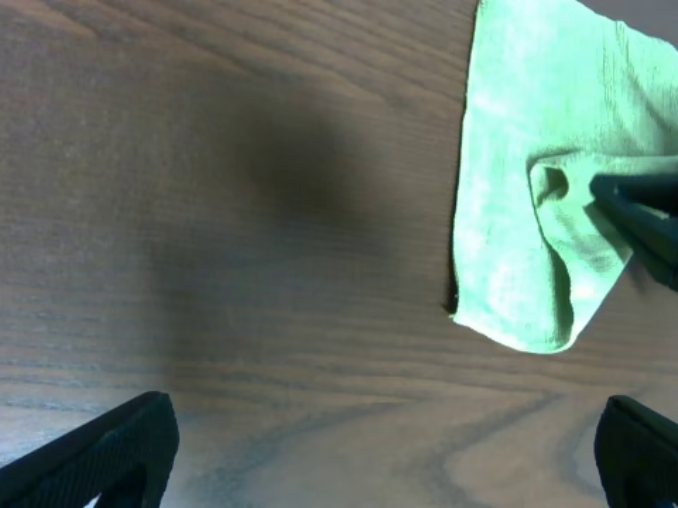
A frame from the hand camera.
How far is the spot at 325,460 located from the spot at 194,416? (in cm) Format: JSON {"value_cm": 6.8}
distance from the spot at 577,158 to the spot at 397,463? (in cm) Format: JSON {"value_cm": 24.9}
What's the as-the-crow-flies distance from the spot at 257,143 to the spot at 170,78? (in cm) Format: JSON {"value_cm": 5.4}
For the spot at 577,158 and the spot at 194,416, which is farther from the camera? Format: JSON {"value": "spot at 577,158"}
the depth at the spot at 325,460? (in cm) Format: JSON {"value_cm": 23.1}
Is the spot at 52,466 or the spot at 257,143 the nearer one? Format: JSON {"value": "spot at 52,466"}
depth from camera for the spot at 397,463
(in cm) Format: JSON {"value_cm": 24.2}
